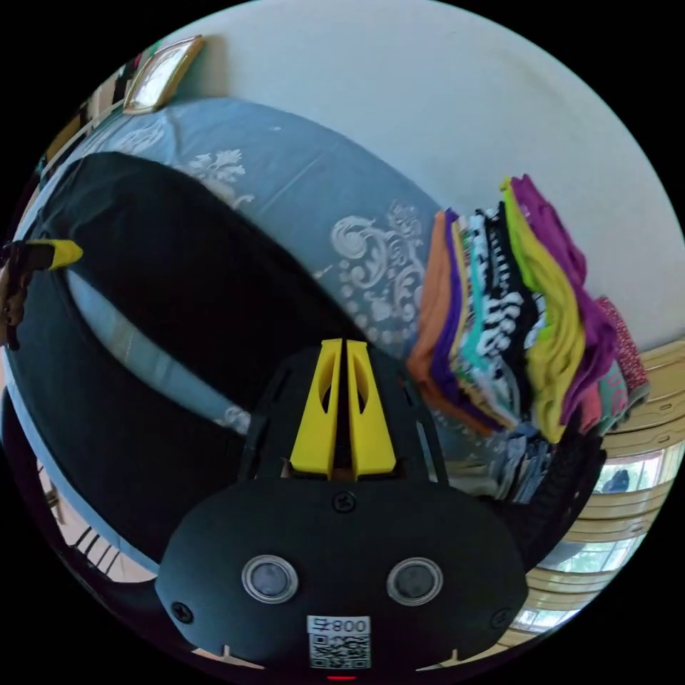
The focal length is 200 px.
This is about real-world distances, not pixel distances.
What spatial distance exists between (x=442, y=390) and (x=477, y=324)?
115mm

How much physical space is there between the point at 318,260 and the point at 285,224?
0.09 metres

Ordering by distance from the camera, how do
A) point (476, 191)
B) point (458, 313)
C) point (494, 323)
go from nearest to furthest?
1. point (494, 323)
2. point (458, 313)
3. point (476, 191)

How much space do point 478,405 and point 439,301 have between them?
0.665 ft

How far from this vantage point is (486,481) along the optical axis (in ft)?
1.04

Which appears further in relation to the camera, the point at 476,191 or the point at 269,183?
the point at 476,191

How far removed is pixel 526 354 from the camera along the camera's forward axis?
166mm

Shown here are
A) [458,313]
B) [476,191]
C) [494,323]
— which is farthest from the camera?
[476,191]

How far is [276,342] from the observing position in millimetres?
253

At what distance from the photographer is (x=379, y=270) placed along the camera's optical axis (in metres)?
0.34

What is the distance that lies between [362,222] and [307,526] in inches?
16.77

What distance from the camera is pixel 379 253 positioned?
0.35 meters

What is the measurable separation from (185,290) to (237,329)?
95 mm

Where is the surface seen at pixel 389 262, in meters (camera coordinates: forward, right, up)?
(0.356, 0.081, 0.164)

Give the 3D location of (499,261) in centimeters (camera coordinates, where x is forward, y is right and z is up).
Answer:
(23.6, 23.4, 13.4)

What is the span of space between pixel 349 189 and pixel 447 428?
537 mm

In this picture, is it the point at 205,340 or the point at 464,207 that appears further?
the point at 464,207

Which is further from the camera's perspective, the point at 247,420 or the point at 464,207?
the point at 464,207

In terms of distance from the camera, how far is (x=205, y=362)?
0.21 metres

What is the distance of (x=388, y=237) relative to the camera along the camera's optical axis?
0.37 meters

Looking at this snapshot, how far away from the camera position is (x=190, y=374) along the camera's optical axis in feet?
0.68

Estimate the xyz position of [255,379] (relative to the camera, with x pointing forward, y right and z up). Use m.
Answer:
(0.236, -0.115, -0.039)

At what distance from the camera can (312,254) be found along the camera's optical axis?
298mm
